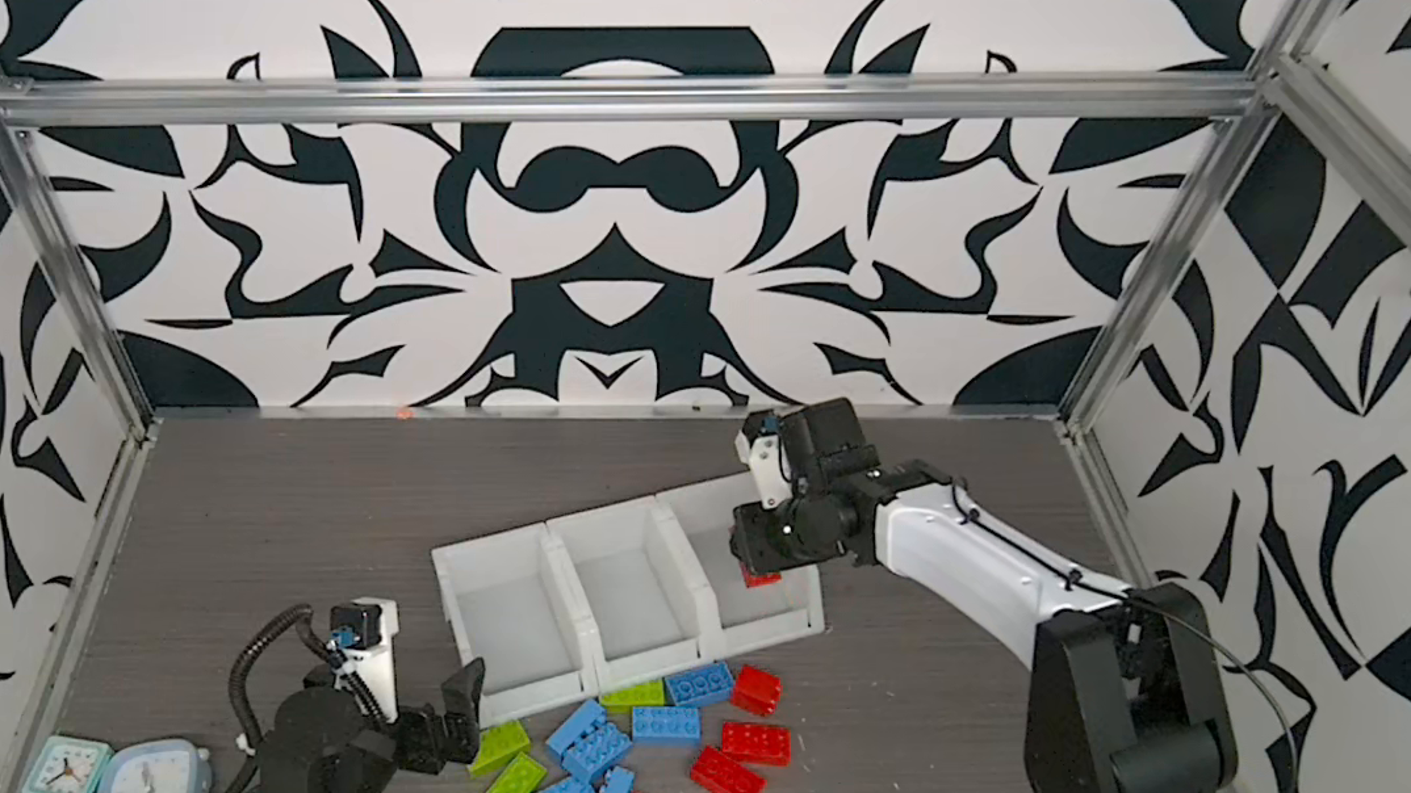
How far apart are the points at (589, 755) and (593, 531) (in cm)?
24.6
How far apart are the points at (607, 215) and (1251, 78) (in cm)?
62.5
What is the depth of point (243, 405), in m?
1.26
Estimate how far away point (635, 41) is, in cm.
93.0
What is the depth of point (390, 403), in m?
1.27
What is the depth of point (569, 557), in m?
1.01
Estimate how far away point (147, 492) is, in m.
1.21
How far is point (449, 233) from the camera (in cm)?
109.6
